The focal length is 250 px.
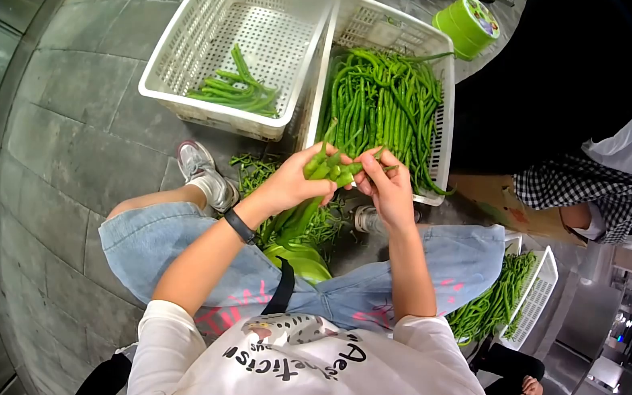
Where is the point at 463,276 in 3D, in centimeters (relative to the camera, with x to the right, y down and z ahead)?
(29.8, 15.6, 41.3)

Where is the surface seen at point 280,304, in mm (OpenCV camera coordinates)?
(-62, 192, 412)

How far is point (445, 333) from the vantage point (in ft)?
1.015

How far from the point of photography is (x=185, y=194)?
484mm

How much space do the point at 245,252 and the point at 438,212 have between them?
803mm

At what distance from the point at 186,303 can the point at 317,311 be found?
243 millimetres

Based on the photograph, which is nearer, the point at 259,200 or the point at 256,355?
the point at 256,355

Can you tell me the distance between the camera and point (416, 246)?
0.337 metres

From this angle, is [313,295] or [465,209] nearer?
[313,295]

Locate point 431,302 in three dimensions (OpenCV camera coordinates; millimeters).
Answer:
(201, 178, 364)

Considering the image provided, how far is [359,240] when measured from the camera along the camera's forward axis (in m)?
0.845

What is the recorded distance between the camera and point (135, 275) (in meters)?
0.276

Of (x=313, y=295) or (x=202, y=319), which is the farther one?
(x=313, y=295)

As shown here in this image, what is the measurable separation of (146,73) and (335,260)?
81.0cm

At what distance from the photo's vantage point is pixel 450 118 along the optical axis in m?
0.578

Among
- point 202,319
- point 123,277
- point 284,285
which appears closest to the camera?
point 123,277

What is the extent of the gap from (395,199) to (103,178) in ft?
3.122

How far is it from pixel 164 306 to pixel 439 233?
0.562 meters

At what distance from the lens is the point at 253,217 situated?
0.308m

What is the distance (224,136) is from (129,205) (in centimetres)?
48.3

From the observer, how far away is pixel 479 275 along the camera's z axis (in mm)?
400

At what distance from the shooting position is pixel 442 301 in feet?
1.391

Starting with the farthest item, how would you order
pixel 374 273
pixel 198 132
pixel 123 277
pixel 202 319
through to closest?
pixel 198 132
pixel 374 273
pixel 202 319
pixel 123 277
